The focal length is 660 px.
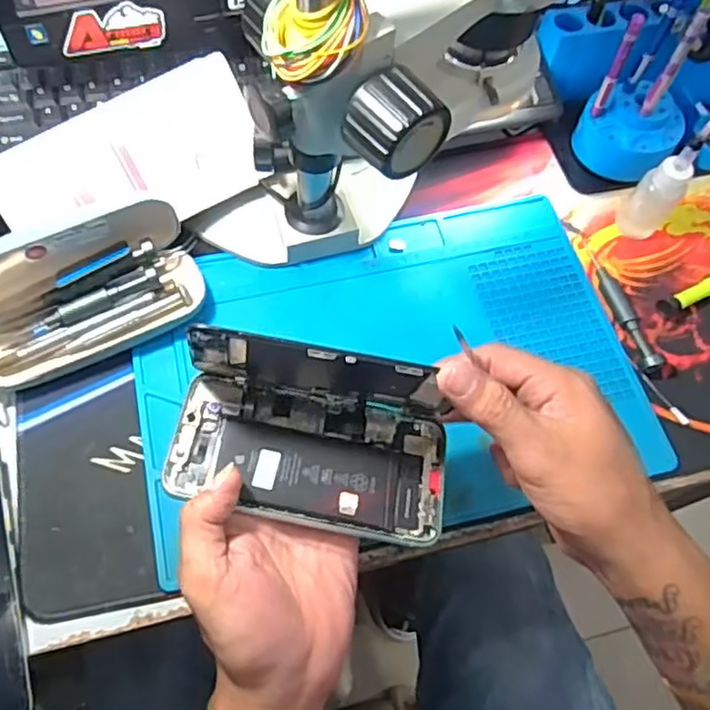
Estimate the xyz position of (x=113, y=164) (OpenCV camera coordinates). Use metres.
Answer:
(-0.171, -0.135, 0.448)

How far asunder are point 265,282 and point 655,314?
29.0 cm

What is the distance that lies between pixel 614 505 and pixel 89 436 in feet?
1.057

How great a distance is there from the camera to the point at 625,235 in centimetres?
53.3

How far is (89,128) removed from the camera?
0.441 meters

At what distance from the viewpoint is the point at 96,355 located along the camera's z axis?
450 mm

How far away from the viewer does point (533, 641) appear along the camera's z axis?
553 mm

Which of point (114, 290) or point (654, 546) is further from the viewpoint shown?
point (114, 290)

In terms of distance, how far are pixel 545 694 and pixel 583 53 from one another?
1.657 feet

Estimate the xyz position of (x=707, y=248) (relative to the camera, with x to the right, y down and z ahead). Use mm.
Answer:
(273, -84, 531)

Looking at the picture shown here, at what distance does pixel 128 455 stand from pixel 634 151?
435 millimetres

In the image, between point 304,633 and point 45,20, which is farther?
point 45,20

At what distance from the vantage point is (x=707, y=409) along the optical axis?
1.555 ft

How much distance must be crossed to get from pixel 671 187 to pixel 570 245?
78mm

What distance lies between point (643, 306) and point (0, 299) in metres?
0.464

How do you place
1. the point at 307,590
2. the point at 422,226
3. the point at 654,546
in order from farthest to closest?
the point at 422,226 > the point at 307,590 > the point at 654,546

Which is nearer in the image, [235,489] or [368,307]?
[235,489]

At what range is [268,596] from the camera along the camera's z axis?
1.035ft

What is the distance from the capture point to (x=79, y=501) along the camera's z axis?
1.374 feet

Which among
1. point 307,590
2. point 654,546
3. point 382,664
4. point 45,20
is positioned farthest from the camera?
point 382,664

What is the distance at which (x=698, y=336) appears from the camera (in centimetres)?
49.8

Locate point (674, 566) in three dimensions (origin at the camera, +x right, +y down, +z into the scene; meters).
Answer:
(0.140, 0.093, 0.307)

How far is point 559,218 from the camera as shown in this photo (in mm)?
530
